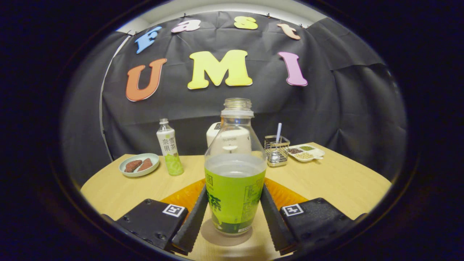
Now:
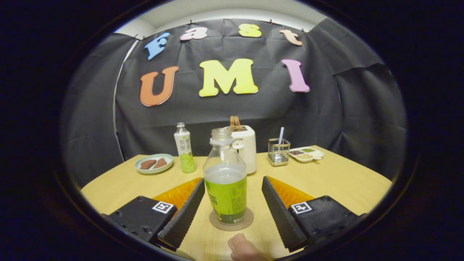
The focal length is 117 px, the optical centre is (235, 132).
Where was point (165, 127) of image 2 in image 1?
[152, 123]
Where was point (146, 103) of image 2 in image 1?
[132, 98]
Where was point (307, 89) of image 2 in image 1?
[305, 83]
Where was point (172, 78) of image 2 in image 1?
[159, 71]
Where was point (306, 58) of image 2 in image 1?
[304, 52]
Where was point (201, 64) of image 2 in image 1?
[191, 56]
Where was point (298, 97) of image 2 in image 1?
[295, 91]
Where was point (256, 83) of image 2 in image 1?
[250, 75]
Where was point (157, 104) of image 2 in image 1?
[142, 99]
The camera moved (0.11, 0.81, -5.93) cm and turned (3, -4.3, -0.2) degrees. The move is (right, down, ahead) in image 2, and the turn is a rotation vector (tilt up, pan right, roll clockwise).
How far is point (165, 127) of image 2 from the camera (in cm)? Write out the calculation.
Match in image 1: (152, 123)
Lens distortion: too large to triangulate
Depth by eye ~ 61.6 cm
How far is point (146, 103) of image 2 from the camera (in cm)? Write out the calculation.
Match in image 1: (132, 98)
Lens distortion: too large to triangulate
Depth by eye ~ 58.5 cm
